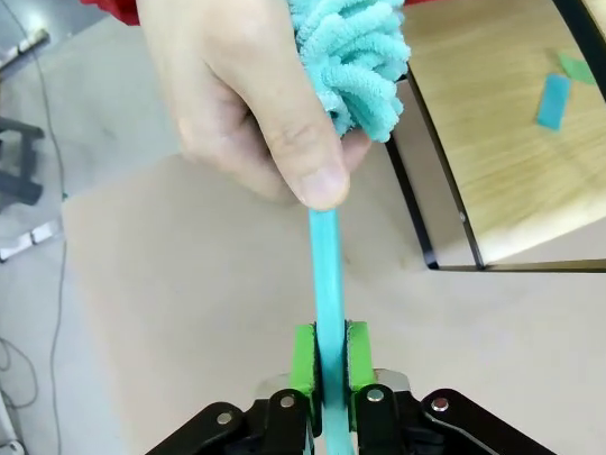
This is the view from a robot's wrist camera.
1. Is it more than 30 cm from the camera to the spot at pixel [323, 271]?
no
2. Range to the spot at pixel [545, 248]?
40.1 cm
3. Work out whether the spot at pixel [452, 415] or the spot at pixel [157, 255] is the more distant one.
the spot at pixel [157, 255]
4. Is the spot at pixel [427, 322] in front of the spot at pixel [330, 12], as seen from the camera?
no
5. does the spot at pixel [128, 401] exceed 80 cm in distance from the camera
no
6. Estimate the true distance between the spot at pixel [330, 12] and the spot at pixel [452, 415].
13.2 cm
